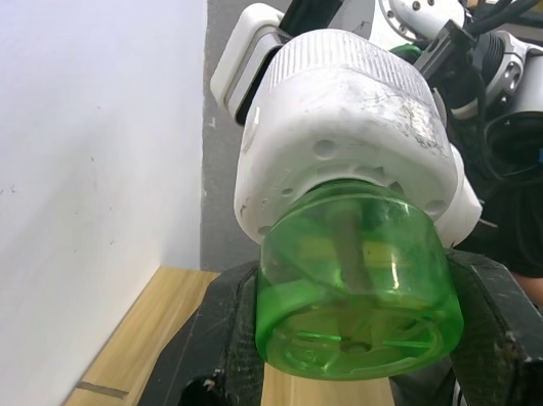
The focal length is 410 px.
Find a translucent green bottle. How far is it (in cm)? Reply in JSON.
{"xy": [357, 304], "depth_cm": 7.1}
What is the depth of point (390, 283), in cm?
7.2
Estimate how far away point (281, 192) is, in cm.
9.9
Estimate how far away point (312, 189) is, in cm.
9.6
